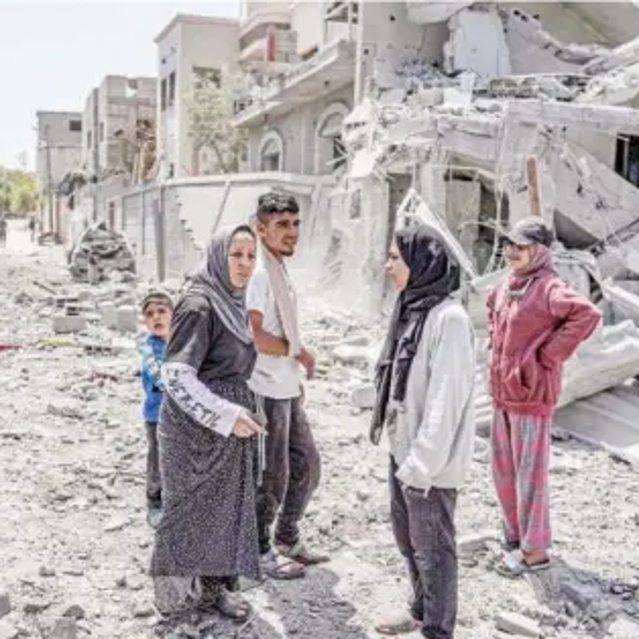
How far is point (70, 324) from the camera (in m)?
9.664
